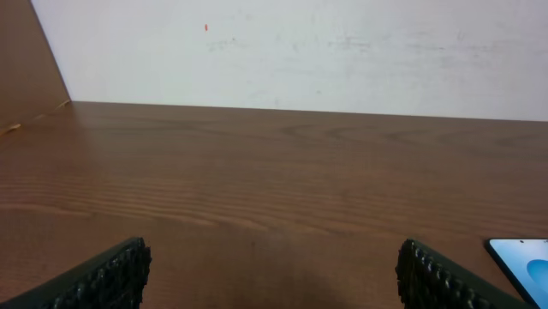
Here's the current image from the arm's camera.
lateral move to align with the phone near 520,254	Right by 0.25 meters.
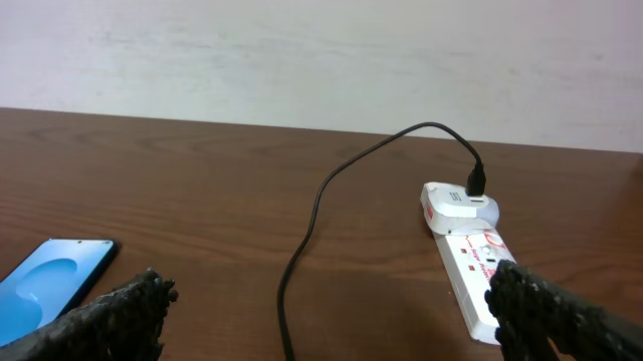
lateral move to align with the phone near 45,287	Left by 0.24 meters.
